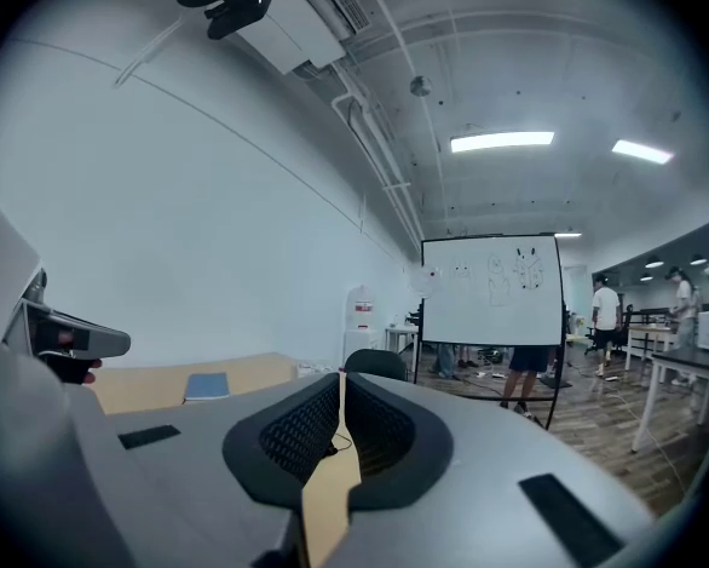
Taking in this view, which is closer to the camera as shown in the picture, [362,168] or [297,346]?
[297,346]

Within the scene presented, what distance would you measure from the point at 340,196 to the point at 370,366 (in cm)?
169.7

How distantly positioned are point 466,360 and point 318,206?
383.7 cm

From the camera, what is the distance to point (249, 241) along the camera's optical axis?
0.959 metres

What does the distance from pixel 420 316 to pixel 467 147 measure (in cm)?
181.3

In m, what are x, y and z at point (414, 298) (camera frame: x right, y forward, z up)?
(1.736, 5.184, -0.422)

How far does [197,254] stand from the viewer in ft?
2.284

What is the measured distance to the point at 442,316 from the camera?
4.550 feet

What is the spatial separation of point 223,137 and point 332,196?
3.731 ft

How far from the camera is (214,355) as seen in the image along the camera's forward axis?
2.439ft

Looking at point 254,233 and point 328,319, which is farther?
point 328,319

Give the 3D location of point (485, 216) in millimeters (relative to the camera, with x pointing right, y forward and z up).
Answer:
(3347, 3975, 1697)

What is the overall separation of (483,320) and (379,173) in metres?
1.891

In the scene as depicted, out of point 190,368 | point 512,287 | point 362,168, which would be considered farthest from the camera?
point 362,168

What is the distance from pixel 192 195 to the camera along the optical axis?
646 mm

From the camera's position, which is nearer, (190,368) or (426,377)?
(190,368)

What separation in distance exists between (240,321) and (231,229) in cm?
51.4

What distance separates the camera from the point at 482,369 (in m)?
2.683

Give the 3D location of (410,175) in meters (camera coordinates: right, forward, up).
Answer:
(1.083, 3.092, 2.046)

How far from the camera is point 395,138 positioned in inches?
85.06

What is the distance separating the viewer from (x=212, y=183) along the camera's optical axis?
28.62 inches

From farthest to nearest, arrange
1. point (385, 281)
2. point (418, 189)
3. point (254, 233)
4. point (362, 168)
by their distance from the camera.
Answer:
point (418, 189)
point (385, 281)
point (362, 168)
point (254, 233)

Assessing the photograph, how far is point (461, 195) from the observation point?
3637mm
